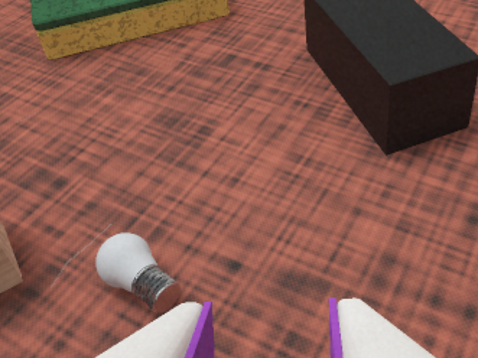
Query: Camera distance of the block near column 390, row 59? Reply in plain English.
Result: Somewhere near 9.2 inches.
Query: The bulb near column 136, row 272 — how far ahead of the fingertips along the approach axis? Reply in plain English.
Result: Roughly 2.0 inches ahead of the tips.
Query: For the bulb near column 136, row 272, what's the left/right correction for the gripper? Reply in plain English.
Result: About 1.9 inches left.
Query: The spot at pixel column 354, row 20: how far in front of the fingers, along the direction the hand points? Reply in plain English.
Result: I'd say 5.2 inches.
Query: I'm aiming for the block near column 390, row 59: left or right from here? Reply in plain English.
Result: My answer: right.
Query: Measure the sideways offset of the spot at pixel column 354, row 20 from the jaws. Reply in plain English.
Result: 1.2 inches right, approximately.
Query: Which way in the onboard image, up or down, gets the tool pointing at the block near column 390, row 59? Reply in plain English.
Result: Looks like up.
